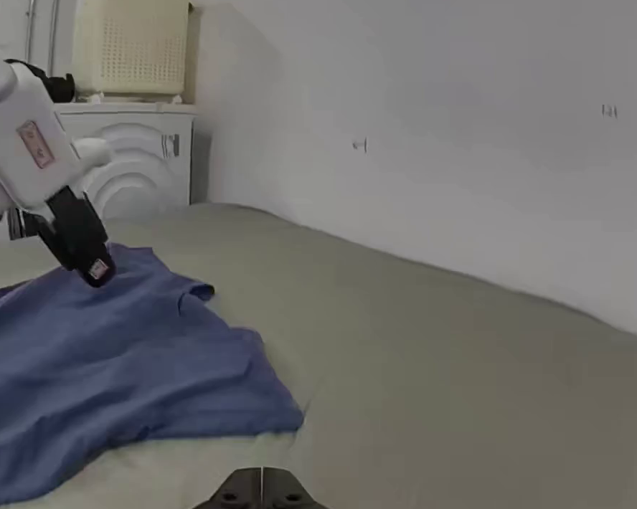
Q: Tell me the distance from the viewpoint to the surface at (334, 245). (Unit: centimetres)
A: Maybe 102.5cm.
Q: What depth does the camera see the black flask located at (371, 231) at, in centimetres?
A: I can't tell, because I don't see any black flask.
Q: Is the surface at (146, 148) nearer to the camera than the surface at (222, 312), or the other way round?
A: I'd say the surface at (222, 312).
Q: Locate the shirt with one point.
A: (41, 386)
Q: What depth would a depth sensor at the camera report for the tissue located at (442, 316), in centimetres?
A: The camera can't see the tissue from here.
